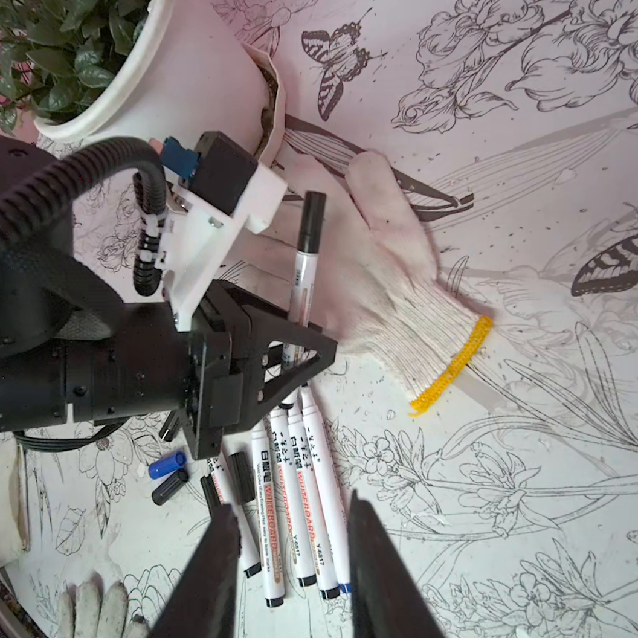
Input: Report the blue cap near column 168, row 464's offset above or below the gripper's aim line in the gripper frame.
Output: Down by 19.0 centimeters
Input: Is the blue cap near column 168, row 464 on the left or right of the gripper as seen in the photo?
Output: Left
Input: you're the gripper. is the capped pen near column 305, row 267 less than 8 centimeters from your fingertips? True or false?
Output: False
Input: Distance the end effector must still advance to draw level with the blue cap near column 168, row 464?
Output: 19.1 centimeters
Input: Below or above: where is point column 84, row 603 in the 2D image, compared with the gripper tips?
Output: Below
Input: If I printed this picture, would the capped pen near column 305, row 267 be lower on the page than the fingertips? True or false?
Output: False
